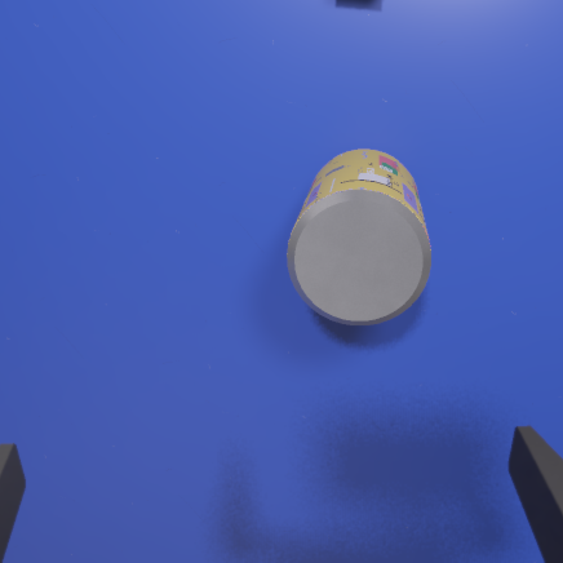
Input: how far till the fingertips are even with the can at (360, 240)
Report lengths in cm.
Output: 17.4 cm
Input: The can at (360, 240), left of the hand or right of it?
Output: right
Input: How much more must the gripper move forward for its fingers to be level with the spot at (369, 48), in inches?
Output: 12.1 in
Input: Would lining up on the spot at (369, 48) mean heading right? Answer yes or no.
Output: yes
